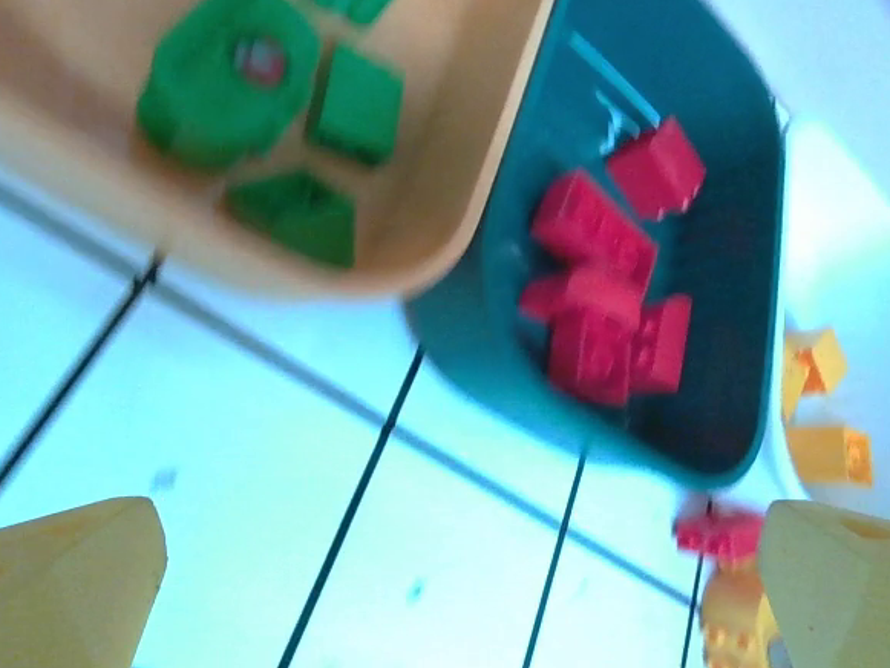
> To push the green brick located at (x=354, y=120) away from the red lego located at (x=657, y=167), which side of the green brick located at (x=354, y=120) does my hand go on, right or left, from the camera's view?
Right
> If the arm carries something sideways from the green brick located at (x=354, y=120) to the red lego located at (x=657, y=167), which direction does it move across the picture, right or left?
Right
> If the gripper swept sideways toward the green lego located at (x=232, y=75), which of its sides, left or right, would the gripper reach first, as seen from the camera?
Right
> Is the claim 'the teal container located at (x=633, y=55) is not on the right side of the photo' correct?
No
